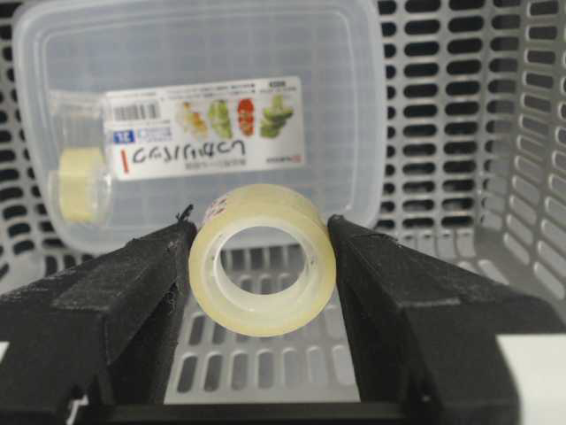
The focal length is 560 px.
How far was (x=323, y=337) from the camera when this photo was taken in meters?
0.342

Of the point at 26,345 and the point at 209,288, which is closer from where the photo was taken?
the point at 26,345

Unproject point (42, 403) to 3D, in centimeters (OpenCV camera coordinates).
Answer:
(-3.6, 3.0, 8.8)

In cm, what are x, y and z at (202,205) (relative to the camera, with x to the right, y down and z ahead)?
(-4.4, -0.2, 35.3)

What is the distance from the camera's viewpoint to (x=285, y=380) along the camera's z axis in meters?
0.323

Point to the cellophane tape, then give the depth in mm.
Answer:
(263, 258), 404 mm

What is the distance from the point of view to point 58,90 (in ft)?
1.068

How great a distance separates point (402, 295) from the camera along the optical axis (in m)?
0.099

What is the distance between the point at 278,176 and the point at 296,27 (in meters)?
0.088

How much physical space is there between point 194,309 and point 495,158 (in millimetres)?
242

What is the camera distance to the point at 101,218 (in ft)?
1.081

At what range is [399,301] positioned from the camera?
0.315 feet

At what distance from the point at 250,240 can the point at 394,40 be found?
17.1 cm

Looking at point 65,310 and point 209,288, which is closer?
point 65,310

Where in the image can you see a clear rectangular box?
(204, 116)

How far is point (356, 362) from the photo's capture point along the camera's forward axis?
13.3 centimetres

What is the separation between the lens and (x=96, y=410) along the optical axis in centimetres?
9.6

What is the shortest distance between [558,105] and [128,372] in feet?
0.975

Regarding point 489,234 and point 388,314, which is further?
point 489,234
